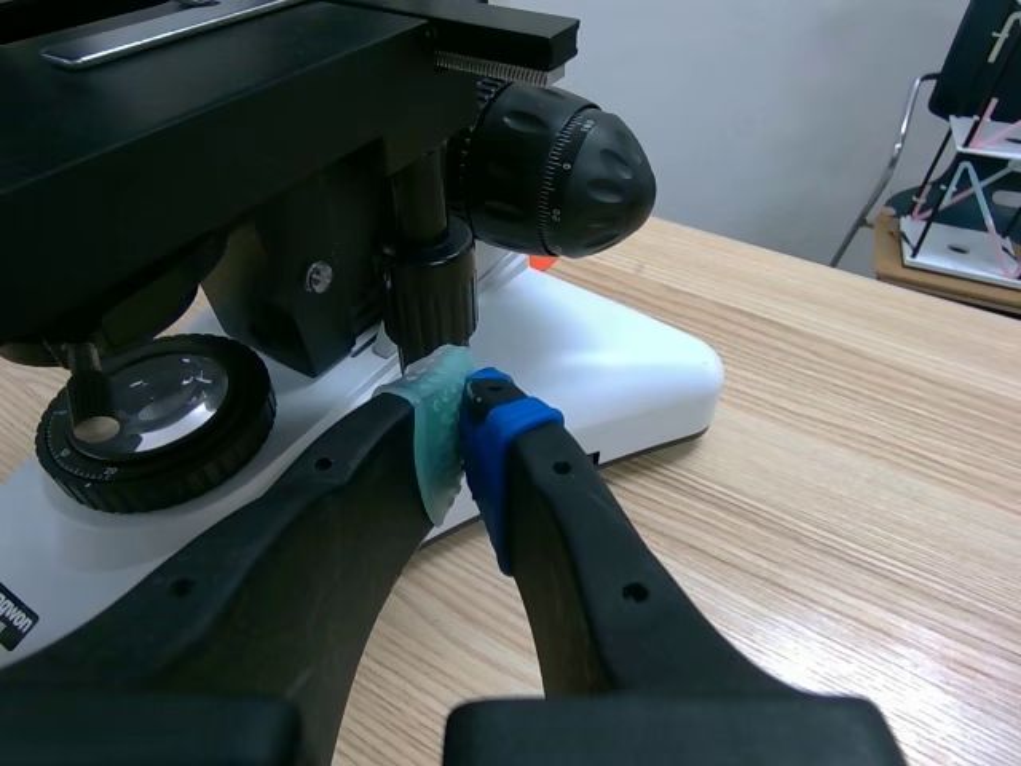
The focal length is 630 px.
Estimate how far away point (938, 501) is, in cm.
26.3
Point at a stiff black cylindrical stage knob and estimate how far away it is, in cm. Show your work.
Pixel: (551, 174)
Edges: (539, 253), (565, 92)
Span in pixels = sqrt((565 - 539)^2 + (253 - 92)^2) = 163 px
Real span: about 5.0 cm
Depth = focal length * real span / span in pixels = 630 * 5.0 / 163 = 19.3 cm
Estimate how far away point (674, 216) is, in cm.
131.7
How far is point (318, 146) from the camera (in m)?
0.114
